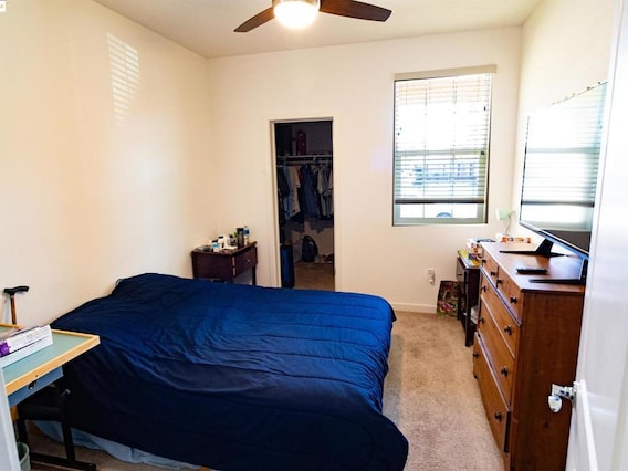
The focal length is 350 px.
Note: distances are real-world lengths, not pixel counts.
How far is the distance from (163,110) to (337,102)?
5.47 feet

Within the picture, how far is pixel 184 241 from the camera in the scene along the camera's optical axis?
358cm

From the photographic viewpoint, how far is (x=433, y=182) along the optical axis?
11.7 ft

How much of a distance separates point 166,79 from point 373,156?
2.09 metres

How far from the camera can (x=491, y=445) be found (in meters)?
1.89

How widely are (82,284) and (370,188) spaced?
2620 millimetres

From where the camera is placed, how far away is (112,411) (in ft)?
5.93

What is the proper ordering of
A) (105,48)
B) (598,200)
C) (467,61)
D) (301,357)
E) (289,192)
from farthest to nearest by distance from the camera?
(289,192) > (467,61) > (105,48) > (301,357) > (598,200)

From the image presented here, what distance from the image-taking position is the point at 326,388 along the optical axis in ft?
5.18

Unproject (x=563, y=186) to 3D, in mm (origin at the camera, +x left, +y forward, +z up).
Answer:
(-1201, 1674, 237)

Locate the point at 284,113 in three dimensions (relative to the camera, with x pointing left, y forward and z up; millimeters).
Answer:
(309, 3767, 1297)

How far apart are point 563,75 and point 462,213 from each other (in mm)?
1541

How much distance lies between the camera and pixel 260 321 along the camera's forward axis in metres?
2.31

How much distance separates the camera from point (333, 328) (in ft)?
7.03

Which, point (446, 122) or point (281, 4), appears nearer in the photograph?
point (281, 4)

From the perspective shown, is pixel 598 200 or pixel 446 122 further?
pixel 446 122

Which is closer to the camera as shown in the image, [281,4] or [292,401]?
[292,401]

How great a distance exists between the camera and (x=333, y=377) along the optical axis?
165cm

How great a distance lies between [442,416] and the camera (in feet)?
7.00

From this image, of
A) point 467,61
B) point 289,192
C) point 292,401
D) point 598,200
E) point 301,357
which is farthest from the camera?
point 289,192

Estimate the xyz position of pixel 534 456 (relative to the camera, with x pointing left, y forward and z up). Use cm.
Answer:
(-101, 159, -101)

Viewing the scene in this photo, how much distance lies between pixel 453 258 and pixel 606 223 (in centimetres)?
299

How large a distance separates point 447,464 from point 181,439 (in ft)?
4.33
